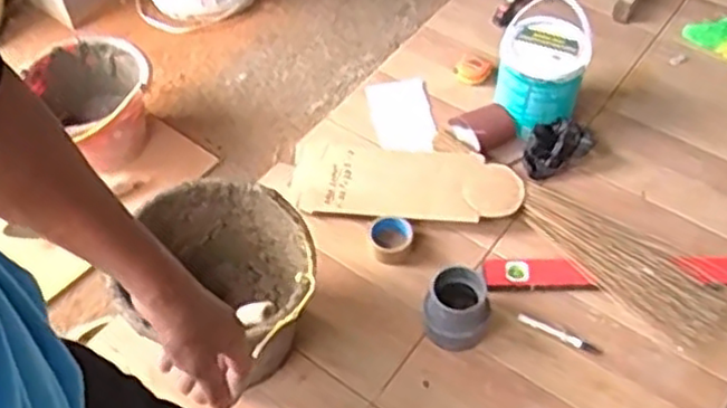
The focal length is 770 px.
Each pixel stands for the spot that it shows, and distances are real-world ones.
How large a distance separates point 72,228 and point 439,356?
3.071ft

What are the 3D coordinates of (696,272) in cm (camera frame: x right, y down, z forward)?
(61.6, 12.6, 144.4)

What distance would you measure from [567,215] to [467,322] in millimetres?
309

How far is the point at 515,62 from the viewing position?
161.2 centimetres

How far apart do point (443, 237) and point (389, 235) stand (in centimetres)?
11.2

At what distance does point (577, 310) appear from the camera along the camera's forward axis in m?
1.439

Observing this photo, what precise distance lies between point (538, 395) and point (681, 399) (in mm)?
243

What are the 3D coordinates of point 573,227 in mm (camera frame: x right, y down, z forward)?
(399, 45, 1480)

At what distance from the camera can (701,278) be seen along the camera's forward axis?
56.56 inches

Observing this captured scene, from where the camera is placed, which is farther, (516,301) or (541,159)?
(541,159)

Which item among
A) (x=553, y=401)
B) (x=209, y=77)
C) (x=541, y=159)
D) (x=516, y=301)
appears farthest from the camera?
(x=209, y=77)

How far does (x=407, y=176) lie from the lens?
156.7 cm

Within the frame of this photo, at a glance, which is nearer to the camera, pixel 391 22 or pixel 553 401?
pixel 553 401

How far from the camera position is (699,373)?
1354mm

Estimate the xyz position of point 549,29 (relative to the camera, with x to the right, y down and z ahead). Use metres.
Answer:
(0.389, -0.364, 1.627)

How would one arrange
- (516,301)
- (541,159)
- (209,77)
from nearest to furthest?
(516,301)
(541,159)
(209,77)

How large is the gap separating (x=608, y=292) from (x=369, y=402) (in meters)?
0.488

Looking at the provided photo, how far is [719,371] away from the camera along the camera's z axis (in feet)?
4.450

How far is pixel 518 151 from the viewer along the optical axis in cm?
160.8

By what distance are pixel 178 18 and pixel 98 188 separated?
1.547 m

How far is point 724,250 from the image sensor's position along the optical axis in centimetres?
152.4

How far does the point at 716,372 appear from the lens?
53.31 inches

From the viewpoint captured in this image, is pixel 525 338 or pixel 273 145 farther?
pixel 273 145
